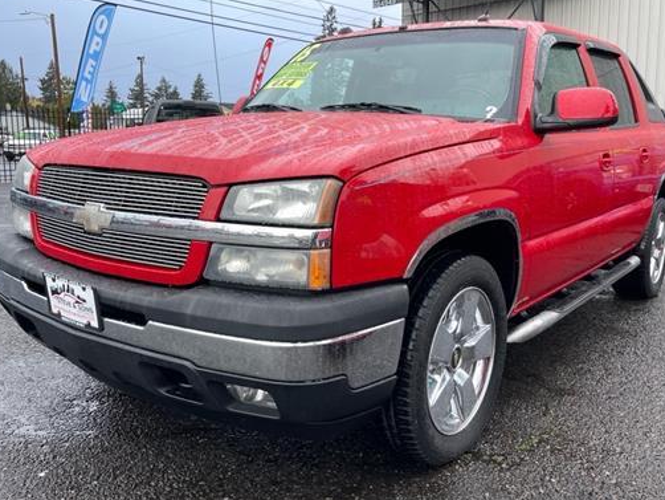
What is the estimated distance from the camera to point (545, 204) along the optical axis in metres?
3.21

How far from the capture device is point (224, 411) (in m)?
2.26

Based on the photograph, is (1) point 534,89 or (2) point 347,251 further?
(1) point 534,89

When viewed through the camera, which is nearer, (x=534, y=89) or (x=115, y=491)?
(x=115, y=491)

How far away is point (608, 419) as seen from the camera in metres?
3.24

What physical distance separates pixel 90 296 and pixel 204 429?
102 centimetres

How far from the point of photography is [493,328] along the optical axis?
2.93m

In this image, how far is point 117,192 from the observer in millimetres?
2447

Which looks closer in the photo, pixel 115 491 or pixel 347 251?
pixel 347 251

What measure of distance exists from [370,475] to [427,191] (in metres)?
1.14

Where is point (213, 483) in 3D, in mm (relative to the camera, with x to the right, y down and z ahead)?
(-453, 890, 2664)

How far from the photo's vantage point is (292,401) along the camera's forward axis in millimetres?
2125

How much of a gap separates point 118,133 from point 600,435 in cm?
248

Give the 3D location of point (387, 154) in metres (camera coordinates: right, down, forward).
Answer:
(0.18, -0.31, 2.28)

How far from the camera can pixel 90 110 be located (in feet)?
77.3

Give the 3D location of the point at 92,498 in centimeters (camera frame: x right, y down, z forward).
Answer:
(-89, 91, 256)

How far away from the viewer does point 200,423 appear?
319 cm

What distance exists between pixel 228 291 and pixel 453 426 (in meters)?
1.18

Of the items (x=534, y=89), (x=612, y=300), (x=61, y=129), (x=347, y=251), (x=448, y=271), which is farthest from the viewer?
(x=61, y=129)

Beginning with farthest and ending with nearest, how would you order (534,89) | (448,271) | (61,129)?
1. (61,129)
2. (534,89)
3. (448,271)

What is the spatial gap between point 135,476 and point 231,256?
3.67ft

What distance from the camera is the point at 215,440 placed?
302cm

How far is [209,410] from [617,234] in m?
3.04
